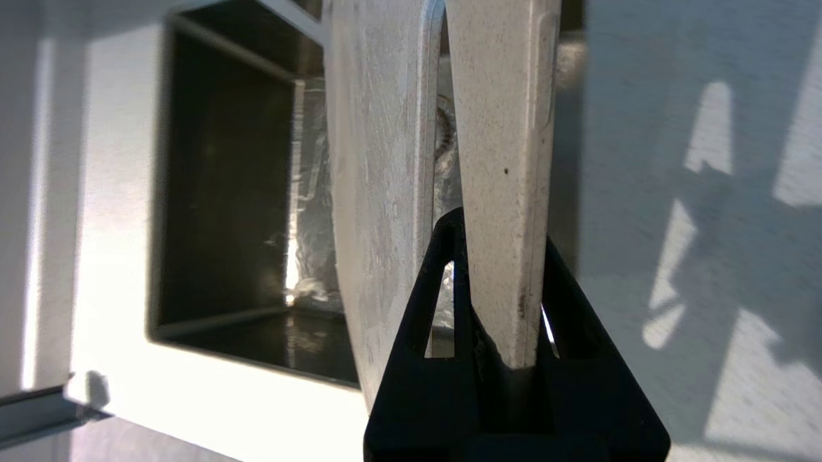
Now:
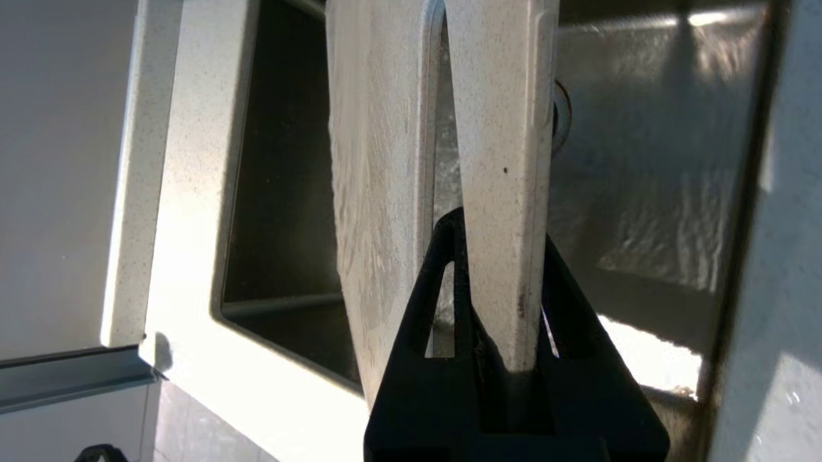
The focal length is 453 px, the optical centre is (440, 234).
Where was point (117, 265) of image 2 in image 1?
[37, 305]
